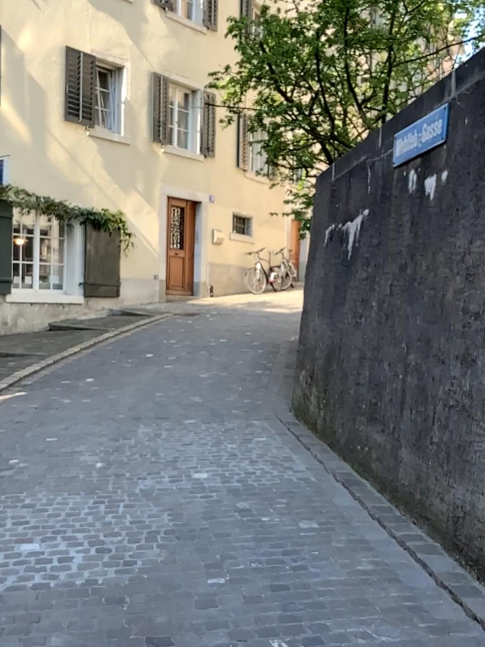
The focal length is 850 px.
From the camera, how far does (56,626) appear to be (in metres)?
3.12

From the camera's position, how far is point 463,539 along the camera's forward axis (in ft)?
12.4

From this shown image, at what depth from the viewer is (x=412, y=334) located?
470cm

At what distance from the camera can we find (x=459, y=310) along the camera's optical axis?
13.5ft

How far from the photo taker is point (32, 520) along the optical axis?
437cm

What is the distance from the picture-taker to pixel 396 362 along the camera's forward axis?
4908 mm

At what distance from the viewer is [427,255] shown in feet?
15.0

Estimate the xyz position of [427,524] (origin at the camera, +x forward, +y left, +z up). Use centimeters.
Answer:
(420, -91, -98)

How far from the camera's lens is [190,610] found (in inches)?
129

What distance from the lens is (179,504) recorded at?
4700mm
